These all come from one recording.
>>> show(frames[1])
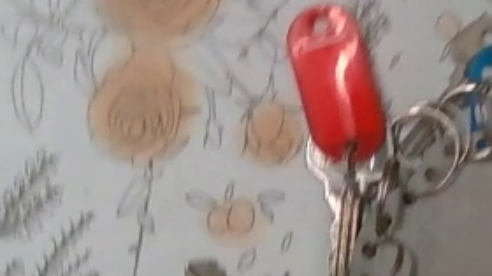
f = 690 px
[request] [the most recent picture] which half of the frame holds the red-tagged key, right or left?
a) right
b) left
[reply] a) right
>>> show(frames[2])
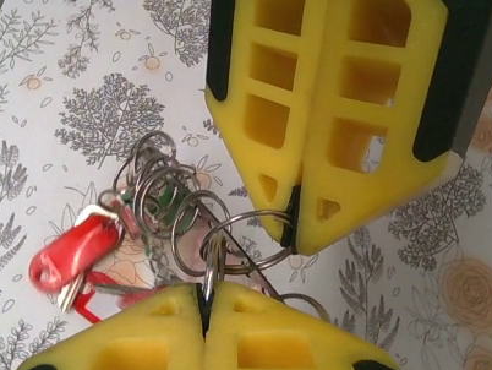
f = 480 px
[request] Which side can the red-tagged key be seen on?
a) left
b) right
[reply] a) left
